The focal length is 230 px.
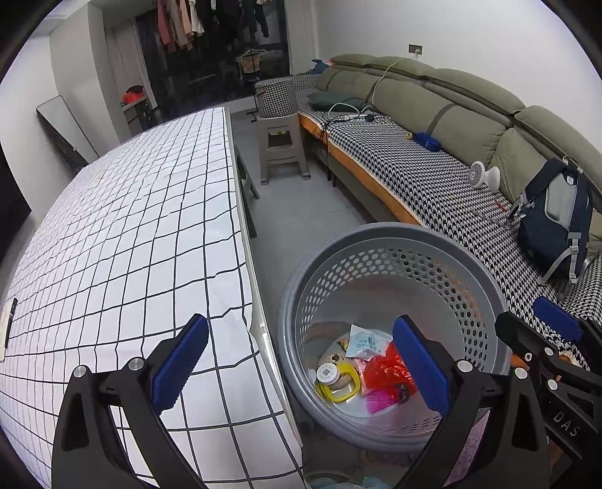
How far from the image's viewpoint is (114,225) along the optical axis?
0.31m

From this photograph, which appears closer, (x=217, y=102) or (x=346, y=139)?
(x=346, y=139)

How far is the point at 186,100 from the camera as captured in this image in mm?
2692

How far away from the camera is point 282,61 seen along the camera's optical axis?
2704 millimetres

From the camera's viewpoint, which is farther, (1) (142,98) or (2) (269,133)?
(1) (142,98)

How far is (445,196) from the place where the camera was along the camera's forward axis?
735 mm

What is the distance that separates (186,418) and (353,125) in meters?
1.46

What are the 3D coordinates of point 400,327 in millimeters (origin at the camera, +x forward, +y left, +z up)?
(99, -47, -36)

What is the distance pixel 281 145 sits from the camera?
1.56m

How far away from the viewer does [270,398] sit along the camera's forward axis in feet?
0.44

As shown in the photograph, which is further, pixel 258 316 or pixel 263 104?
pixel 263 104

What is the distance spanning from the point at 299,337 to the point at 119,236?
0.32 m

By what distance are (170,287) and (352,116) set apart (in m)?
1.52

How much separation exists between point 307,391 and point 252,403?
0.05 m

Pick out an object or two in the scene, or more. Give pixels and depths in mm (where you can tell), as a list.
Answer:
- red plastic bag (382, 370): 327 mm
- houndstooth cover (414, 169): 859 mm
- grey perforated basket (485, 278): 220 mm
- blue backpack (553, 222)
- white grid cloth (131, 233): 284 mm
- grey stool (280, 147): 1550 mm

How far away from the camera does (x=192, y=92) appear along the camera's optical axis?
8.618ft

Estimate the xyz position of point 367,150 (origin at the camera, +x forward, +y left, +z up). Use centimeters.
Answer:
(97.6, -30.6, 47.6)

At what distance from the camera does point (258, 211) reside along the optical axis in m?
1.46
